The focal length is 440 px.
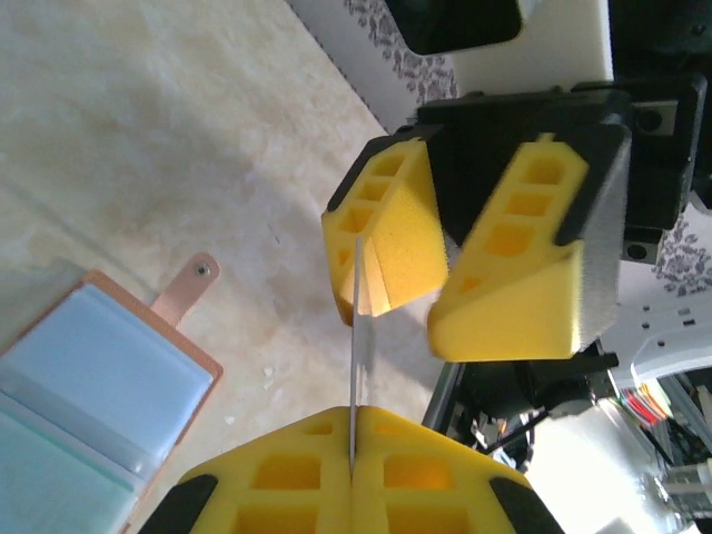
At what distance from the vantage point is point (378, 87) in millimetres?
686

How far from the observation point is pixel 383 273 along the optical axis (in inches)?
5.45

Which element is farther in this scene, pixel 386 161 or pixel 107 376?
pixel 107 376

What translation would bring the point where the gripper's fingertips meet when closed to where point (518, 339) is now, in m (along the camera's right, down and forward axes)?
(0.040, -0.018, 0.012)

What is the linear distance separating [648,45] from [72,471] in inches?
12.29

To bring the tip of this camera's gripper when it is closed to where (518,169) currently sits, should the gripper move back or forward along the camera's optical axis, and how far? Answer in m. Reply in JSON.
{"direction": "forward", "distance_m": 0.023}

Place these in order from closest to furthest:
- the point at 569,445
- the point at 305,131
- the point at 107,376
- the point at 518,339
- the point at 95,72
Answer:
the point at 518,339 < the point at 107,376 < the point at 95,72 < the point at 305,131 < the point at 569,445

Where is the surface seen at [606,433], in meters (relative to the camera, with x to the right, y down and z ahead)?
(0.415, 0.261, 0.695)

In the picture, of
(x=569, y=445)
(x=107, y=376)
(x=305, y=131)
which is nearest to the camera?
(x=107, y=376)

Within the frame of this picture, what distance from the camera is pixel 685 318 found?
0.36 meters

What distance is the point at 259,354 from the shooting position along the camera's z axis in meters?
0.32

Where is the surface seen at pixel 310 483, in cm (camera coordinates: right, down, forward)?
(-0.6, 3.5, 7.3)

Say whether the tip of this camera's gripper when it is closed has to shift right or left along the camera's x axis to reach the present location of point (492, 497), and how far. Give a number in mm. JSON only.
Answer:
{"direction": "right", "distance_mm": 19}

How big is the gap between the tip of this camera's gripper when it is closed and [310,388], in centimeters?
25.5

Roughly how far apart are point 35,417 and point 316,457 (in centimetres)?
20.6

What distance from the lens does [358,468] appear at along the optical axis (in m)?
0.07

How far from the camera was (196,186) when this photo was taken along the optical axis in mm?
353

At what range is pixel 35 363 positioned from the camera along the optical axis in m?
0.22

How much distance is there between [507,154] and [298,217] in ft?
0.96

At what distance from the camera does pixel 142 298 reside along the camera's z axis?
0.925 feet

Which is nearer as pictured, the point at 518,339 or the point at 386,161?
the point at 518,339

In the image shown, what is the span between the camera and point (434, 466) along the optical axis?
0.231 feet

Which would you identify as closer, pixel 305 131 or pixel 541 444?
pixel 305 131

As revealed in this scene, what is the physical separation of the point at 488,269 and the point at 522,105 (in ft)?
0.22

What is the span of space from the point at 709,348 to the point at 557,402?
0.12 meters

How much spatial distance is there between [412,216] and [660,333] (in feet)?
1.10

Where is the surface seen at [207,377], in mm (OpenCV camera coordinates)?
(-91, 69, 282)
